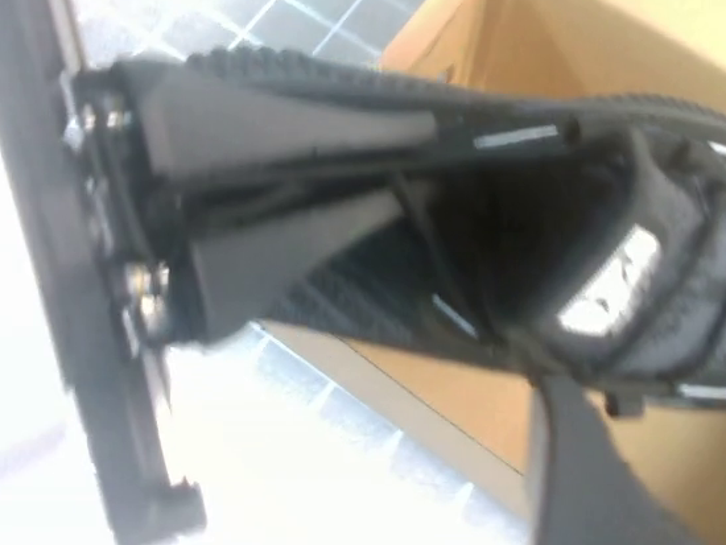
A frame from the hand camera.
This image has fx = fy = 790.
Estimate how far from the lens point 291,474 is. roughly 0.454 m
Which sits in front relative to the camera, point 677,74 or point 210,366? point 677,74
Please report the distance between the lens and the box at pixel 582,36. roughly 0.430 m
